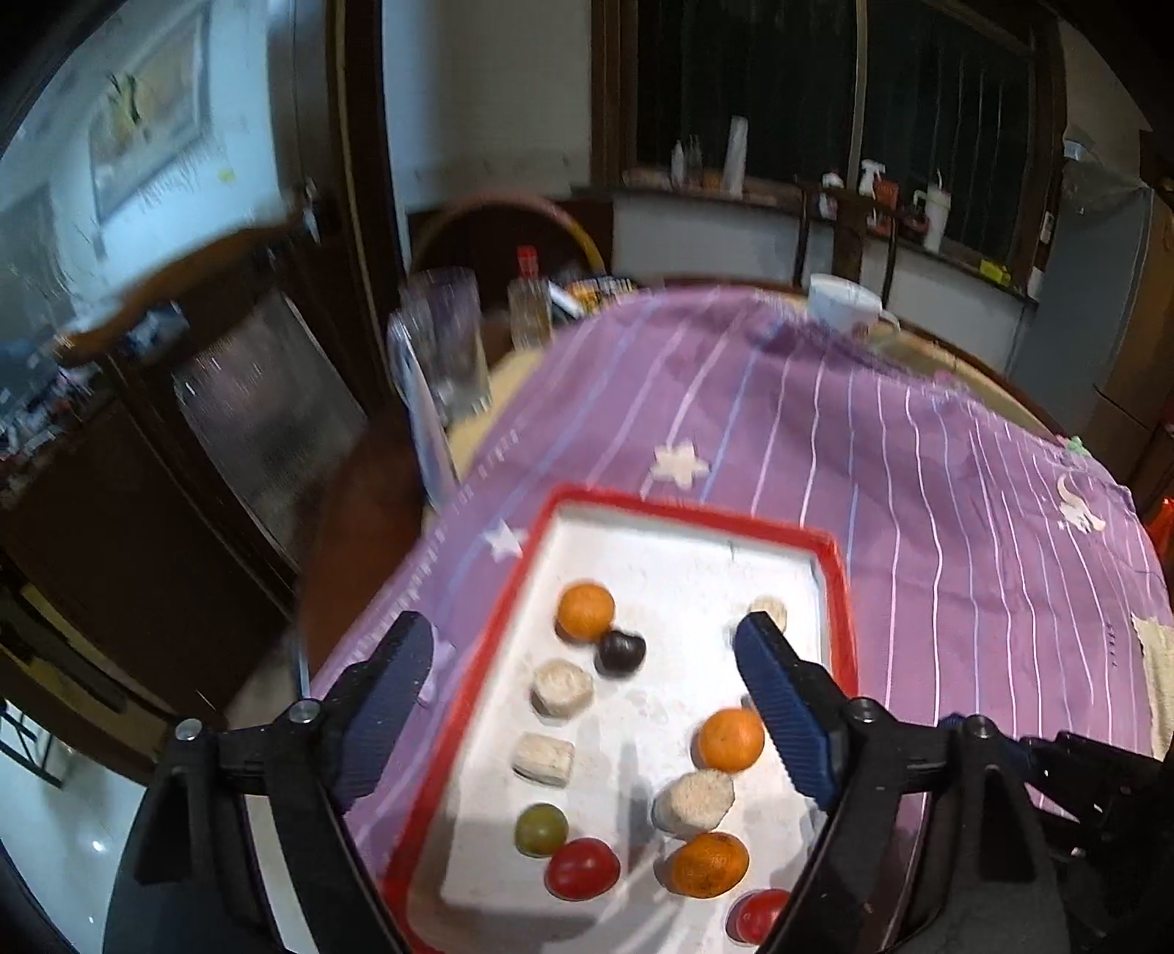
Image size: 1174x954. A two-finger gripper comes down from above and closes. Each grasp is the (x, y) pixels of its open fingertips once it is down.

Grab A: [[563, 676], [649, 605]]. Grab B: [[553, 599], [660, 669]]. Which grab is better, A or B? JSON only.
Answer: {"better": "B", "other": "blocked"}

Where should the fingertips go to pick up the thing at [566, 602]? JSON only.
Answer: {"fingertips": [[543, 602], [666, 667]]}

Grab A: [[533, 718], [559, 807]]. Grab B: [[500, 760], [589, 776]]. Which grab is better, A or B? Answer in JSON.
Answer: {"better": "B", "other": "blocked"}

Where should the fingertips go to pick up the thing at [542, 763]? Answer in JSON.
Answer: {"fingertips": [[474, 777], [617, 743]]}

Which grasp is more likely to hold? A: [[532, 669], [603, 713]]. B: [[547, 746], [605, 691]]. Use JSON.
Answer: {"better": "A", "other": "blocked"}

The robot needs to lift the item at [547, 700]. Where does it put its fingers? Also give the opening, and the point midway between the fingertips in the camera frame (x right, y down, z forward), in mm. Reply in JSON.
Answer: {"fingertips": [[518, 700], [611, 689]], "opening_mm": 51, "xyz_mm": [-11, 109, 228]}

